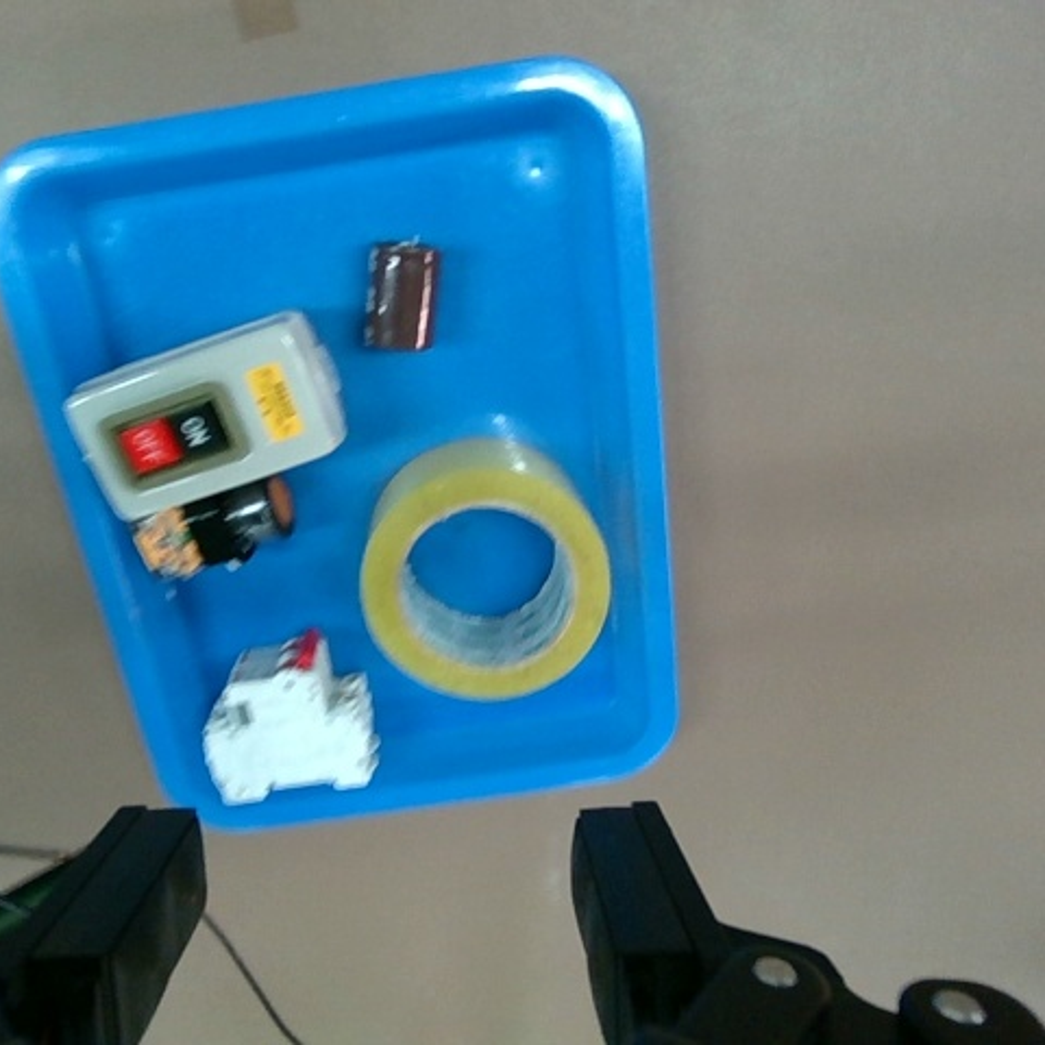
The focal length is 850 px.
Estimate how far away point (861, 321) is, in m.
0.379
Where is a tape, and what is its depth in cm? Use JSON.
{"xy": [484, 567], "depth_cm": 41.8}
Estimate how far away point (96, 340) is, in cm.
36.5
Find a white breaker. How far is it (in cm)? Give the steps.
Position in the image: (294, 730)
Edge pixels: (206, 727), (370, 704)
Size in the image = sqrt((370 - 206)**2 + (727 - 704)**2) = 166 px
Physical size ~ 8.0 cm
Distance = focal length * physical size / size in the image = 850 * 8.0 / 166 = 41.0 cm
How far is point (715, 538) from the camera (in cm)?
41.6
